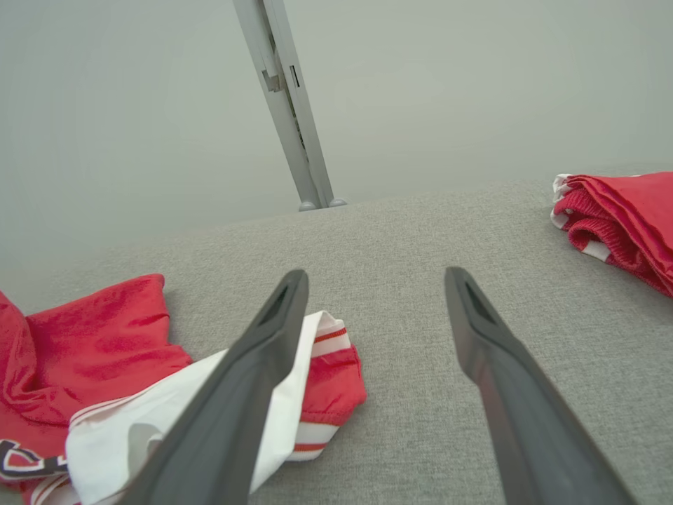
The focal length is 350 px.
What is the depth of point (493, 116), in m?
0.622
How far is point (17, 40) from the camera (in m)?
0.586
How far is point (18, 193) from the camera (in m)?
0.767
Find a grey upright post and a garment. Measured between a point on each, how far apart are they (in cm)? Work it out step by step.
Grey upright post: pixel (287, 105), depth ≈ 64.0 cm
Garment: pixel (49, 365), depth ≈ 25.2 cm
Gap in the image plane ≈ 36.9 cm
Depth gap = 64.0 - 25.2 = 38.8 cm
Distance = √(gap in the image plane² + depth gap²) = √(36.9² + 38.8²) = 53.5 cm
